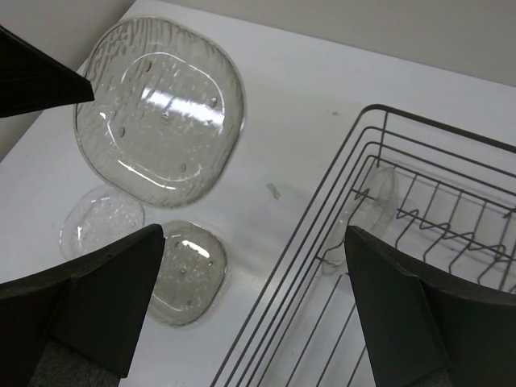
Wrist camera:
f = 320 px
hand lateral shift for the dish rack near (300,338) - 0.051 metres to the right
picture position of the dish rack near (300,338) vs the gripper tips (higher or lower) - lower
